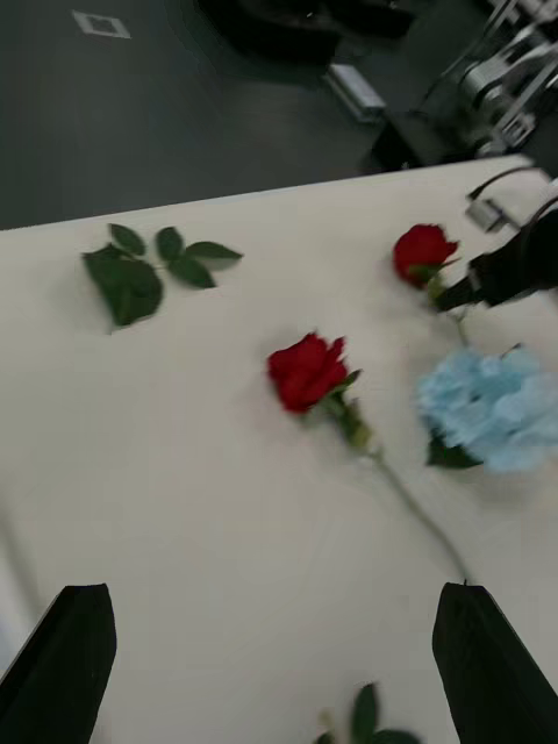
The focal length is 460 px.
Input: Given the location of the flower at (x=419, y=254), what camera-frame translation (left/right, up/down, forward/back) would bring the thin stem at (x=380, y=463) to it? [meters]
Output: 0.09 right, 0.26 up, 0.15 forward
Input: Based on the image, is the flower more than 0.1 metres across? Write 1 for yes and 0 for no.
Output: 0
